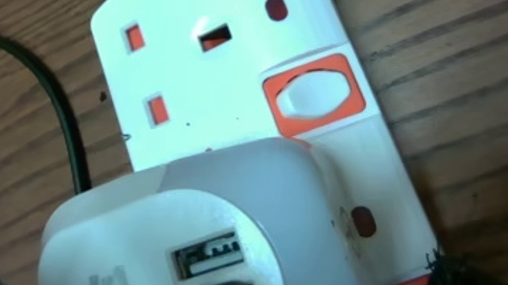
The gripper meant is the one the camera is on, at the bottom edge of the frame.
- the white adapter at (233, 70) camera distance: 5 inches
